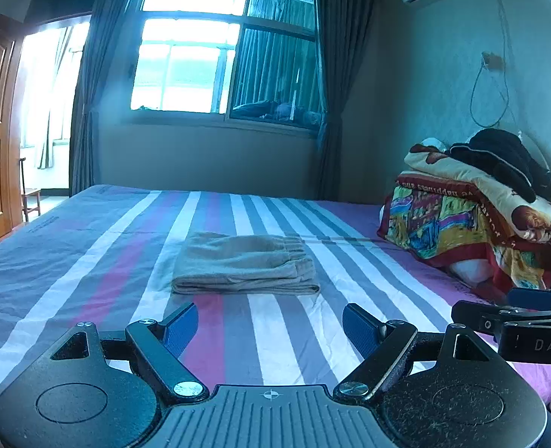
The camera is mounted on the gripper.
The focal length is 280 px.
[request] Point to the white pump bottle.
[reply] Not in the image
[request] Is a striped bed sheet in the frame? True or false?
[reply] True
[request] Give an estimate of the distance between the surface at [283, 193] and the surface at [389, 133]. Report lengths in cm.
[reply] Around 97.1 cm
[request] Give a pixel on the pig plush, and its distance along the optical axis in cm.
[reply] No pig plush in this image
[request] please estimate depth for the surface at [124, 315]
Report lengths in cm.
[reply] Around 37.7 cm
